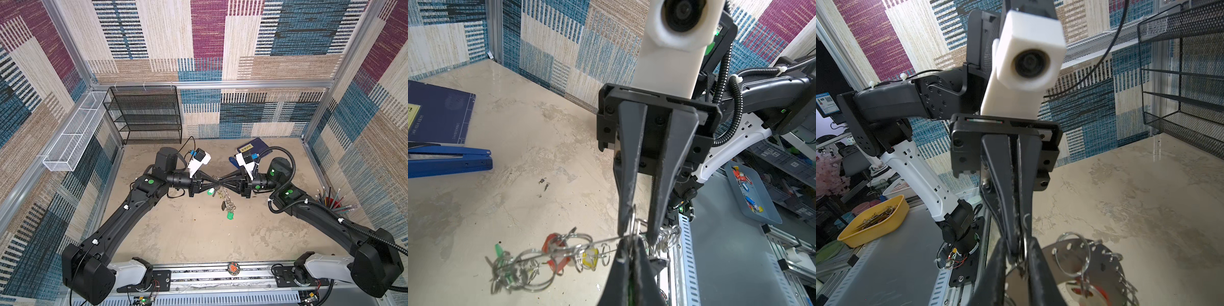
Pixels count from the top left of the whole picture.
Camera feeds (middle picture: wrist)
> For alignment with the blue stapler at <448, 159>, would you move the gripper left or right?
Left
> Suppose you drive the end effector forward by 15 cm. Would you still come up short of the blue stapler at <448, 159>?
Yes
